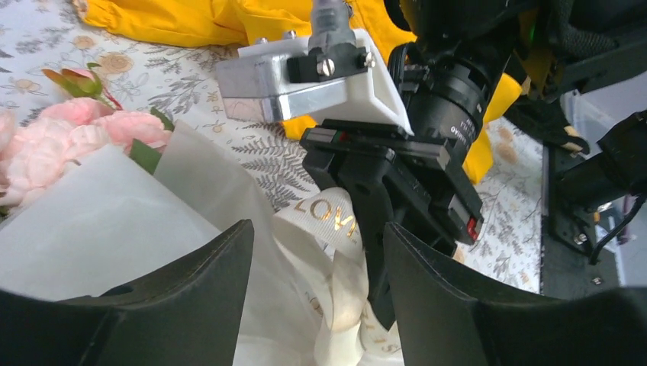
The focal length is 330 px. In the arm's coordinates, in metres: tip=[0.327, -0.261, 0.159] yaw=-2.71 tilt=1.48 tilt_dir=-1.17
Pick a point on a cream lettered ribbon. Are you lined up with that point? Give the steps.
Cream lettered ribbon: pixel (315, 223)
Where the gripper would land if lowered straight down: (320, 227)
Error right in the image ≈ -0.005 m
Error up in the image ≈ -0.002 m
Image right, in the arm's axes = (cos(yaw), sin(yaw)) = (cos(-2.71), sin(-2.71)) = (-0.908, -0.418)
Image up, in the arm's axes = (-sin(yaw), cos(yaw)) = (0.418, -0.908)
Move = error right · image right + error up · image up = -0.005 · (-0.908, -0.418) + (-0.002) · (0.418, -0.908) = (0.004, 0.004) m
Target = tip + move = (0.327, -0.261) + (0.004, 0.004) = (0.331, -0.257) m
Length of the move = √(0.004² + 0.004²) = 0.006 m
Lined up (within 0.02 m)? 0.006 < 0.02, so yes
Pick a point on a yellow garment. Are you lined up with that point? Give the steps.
Yellow garment: pixel (182, 23)
Where the gripper would land if lowered straight down: (320, 227)
Error right in the image ≈ -0.127 m
Error up in the image ≈ 0.276 m
Image right, in the arm's axes = (cos(yaw), sin(yaw)) = (cos(-2.71), sin(-2.71)) = (-0.908, -0.418)
Image up, in the arm's axes = (-sin(yaw), cos(yaw)) = (0.418, -0.908)
Move = error right · image right + error up · image up = -0.127 · (-0.908, -0.418) + 0.276 · (0.418, -0.908) = (0.231, -0.198) m
Target = tip + move = (0.327, -0.261) + (0.231, -0.198) = (0.558, -0.459) m
Length of the move = √(0.231² + (-0.198)²) = 0.304 m
Lined up (within 0.02 m)? 0.304 ≥ 0.02, so no
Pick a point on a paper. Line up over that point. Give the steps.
Paper: pixel (108, 226)
Where the gripper would land if lowered straight down: (320, 227)
Error right in the image ≈ -0.100 m
Error up in the image ≈ 0.010 m
Image right, in the arm's axes = (cos(yaw), sin(yaw)) = (cos(-2.71), sin(-2.71)) = (-0.908, -0.418)
Image up, in the arm's axes = (-sin(yaw), cos(yaw)) = (0.418, -0.908)
Move = error right · image right + error up · image up = -0.100 · (-0.908, -0.418) + 0.010 · (0.418, -0.908) = (0.095, 0.033) m
Target = tip + move = (0.327, -0.261) + (0.095, 0.033) = (0.422, -0.228) m
Length of the move = √(0.095² + 0.033²) = 0.101 m
Lined up before the move (within 0.02 m)? 0.101 ≥ 0.02, so no
